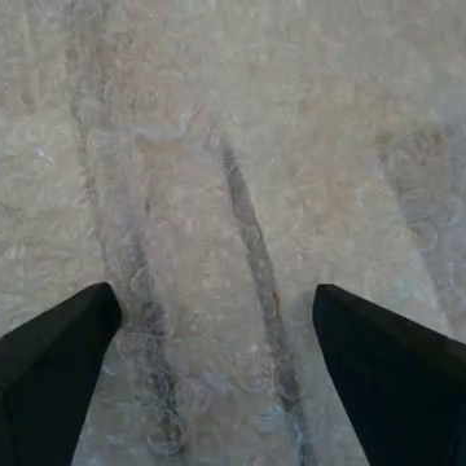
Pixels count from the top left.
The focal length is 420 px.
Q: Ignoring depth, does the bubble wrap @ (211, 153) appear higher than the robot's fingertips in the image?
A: Yes.
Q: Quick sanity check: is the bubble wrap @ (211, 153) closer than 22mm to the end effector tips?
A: No.
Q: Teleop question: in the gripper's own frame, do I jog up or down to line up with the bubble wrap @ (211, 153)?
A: Up.
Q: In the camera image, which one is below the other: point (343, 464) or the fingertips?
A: Point (343, 464).
